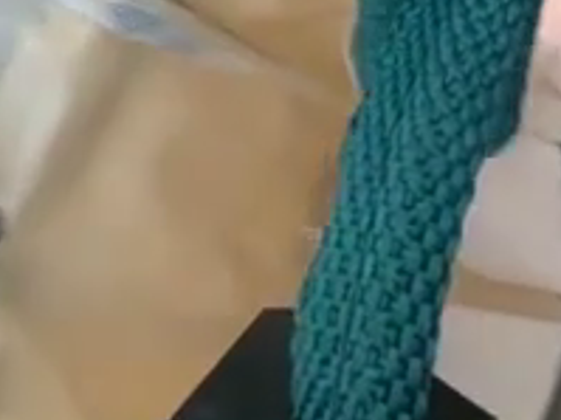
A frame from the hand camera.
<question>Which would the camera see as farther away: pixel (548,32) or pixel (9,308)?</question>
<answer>pixel (548,32)</answer>
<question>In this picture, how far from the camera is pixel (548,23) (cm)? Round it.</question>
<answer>26cm</answer>
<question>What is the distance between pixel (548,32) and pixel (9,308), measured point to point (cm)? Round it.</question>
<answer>17cm</answer>
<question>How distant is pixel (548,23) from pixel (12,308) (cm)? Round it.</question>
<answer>17cm</answer>
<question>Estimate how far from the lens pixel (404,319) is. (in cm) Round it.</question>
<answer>8cm</answer>
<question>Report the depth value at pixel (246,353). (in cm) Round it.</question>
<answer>9cm</answer>
